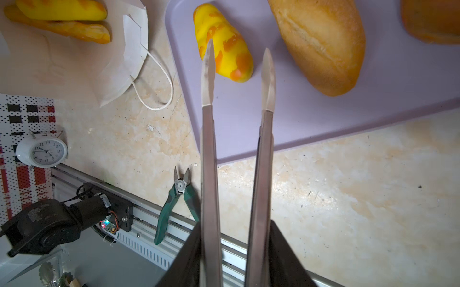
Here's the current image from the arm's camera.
If the gripper were to line up with the lilac tray at 408,86, would it shift left or right? Tell me briefly. Pretty sure it's right.
If the gripper were to line up with the paper bag at 53,75, would it shift left or right? Tell me briefly. Pretty sure it's left.
How much does the wrist need to advance for the fingertips to be even with the lilac tray at 408,86? A rough figure will do. Tell me briefly. Approximately 0.11 m.
From what the wrist cam shows, up or down to be dead-on the paper bag at 53,75? Tell me briefly. Up.
